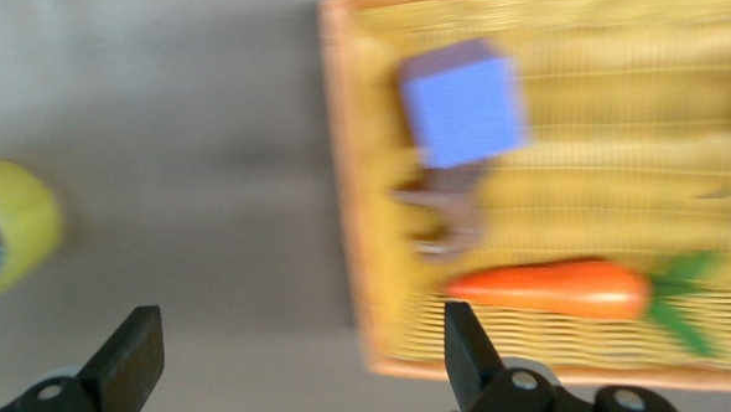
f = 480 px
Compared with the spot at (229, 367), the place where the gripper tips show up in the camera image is higher.
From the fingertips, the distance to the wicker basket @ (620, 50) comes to 29.2 cm.
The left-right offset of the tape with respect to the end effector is 26.2 cm to the left.
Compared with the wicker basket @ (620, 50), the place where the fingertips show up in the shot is lower.
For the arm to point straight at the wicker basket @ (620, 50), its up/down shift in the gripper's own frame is 9.9 cm up.
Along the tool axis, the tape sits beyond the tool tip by 22.4 cm.
